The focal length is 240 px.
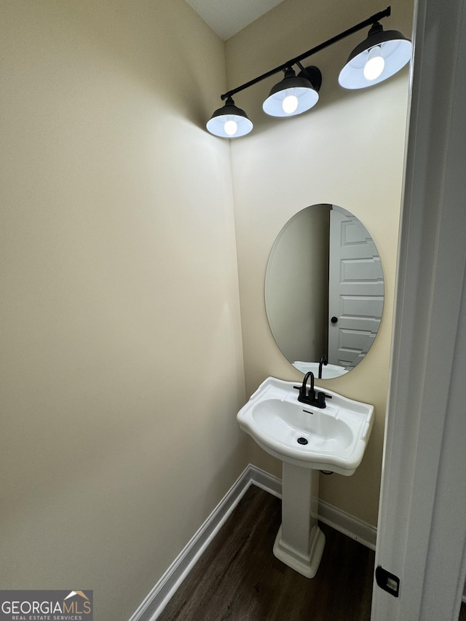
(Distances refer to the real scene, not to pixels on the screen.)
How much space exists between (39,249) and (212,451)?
1.31 meters

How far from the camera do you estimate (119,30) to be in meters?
0.88

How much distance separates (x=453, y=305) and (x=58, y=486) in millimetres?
1162

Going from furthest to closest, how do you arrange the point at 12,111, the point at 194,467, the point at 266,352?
1. the point at 266,352
2. the point at 194,467
3. the point at 12,111

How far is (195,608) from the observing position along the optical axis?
116cm

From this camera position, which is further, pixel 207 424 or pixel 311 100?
pixel 207 424

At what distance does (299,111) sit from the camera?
3.65ft

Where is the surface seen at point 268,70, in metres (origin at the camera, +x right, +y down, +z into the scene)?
(0.18, -1.21, 1.23)

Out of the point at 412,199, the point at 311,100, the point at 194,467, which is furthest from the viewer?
the point at 194,467

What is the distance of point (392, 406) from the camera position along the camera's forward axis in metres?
0.40

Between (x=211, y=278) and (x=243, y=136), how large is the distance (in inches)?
32.0

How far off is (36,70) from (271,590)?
2.27 m

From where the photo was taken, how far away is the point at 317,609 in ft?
3.71

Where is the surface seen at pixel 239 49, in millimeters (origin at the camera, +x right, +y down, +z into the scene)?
(36, -1377, 1287)

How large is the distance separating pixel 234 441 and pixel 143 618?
2.77 feet

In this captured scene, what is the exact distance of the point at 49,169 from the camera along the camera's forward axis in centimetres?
74

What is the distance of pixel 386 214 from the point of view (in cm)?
107

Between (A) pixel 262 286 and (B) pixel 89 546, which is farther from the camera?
(A) pixel 262 286

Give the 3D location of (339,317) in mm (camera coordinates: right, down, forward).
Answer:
(567, 39, 1298)

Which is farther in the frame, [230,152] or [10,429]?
[230,152]

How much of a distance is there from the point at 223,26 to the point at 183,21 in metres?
0.27

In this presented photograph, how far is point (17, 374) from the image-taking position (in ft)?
2.34

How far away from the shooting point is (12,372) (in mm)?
704
